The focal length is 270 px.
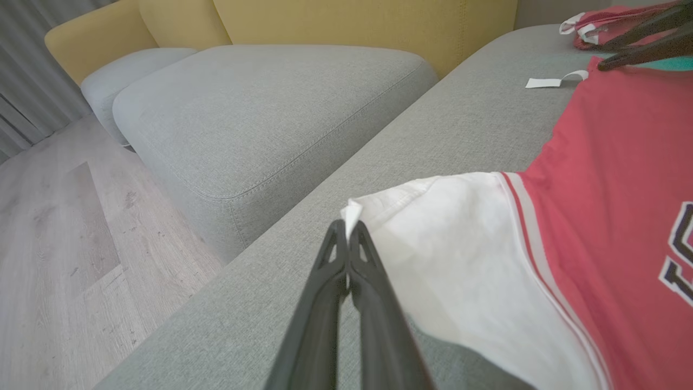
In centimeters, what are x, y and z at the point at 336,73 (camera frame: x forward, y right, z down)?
(51.4, -1.9, -25.9)

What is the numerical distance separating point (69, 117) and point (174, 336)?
3259 millimetres

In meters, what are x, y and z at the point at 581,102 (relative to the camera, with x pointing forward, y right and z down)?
(0.225, 0.207, -0.093)

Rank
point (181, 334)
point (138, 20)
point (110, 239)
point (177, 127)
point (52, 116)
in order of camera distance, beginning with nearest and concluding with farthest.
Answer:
point (181, 334), point (177, 127), point (110, 239), point (138, 20), point (52, 116)

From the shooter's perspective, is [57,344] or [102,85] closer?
[57,344]

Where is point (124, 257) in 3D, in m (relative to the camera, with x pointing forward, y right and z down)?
(0.830, -0.714, 0.164)

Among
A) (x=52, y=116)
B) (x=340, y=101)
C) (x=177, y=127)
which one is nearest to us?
(x=340, y=101)

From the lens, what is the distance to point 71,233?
3.285ft

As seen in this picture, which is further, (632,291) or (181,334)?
(181,334)

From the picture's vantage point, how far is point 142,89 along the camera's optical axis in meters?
0.83

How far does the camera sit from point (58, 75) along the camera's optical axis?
6.898 feet

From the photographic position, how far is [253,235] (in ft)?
1.24

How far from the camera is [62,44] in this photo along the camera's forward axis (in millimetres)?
1580

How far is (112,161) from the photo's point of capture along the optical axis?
1.40 metres

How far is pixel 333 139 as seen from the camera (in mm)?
423

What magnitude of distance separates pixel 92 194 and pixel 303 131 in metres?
1.36

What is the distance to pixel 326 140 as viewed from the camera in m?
0.42

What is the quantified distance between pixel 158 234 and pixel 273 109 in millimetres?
692

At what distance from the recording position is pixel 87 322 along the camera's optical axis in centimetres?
68.6

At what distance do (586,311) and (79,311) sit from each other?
109.2 centimetres

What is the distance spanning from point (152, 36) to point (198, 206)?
221.0cm

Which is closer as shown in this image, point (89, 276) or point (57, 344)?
point (57, 344)

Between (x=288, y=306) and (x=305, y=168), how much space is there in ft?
0.83
